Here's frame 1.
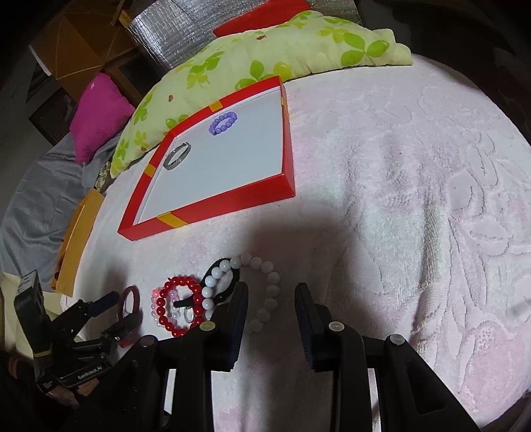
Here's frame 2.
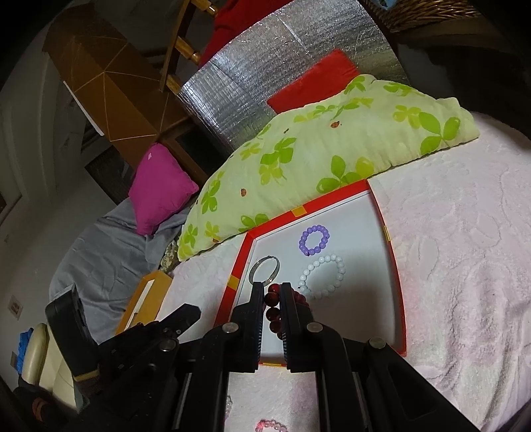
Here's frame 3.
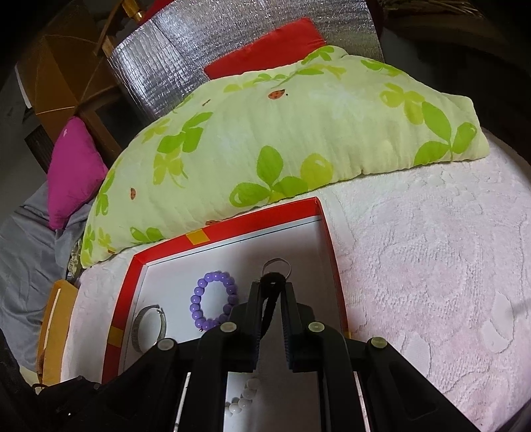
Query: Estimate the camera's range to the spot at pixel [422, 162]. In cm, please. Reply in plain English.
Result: Approximately 17.6 cm.
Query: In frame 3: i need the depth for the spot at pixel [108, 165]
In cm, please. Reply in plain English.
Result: Looks like 58.7 cm.
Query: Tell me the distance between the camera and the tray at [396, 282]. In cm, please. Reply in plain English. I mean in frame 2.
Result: I'd estimate 18.5 cm.
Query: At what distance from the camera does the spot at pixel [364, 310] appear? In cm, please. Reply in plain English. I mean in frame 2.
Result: Approximately 19.6 cm.
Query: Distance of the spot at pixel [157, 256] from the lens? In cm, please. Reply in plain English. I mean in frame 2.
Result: 72.8 cm.
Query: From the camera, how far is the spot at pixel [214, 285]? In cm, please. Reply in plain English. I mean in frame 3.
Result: It's 19.0 cm away.
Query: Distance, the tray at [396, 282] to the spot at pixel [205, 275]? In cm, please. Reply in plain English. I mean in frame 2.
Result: Roughly 43.5 cm in a straight line.
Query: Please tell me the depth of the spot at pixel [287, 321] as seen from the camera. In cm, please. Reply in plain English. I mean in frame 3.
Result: About 8.6 cm.
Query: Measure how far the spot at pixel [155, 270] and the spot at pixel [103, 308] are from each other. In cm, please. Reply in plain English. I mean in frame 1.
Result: 11.1 cm
